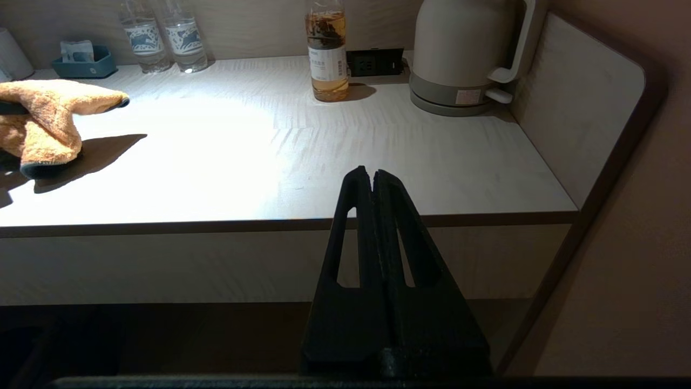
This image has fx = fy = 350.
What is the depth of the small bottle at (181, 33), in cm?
70.0
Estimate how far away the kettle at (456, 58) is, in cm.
48.8
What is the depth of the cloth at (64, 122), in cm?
46.1
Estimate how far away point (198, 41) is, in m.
0.72
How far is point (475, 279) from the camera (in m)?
0.47
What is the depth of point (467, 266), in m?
0.45
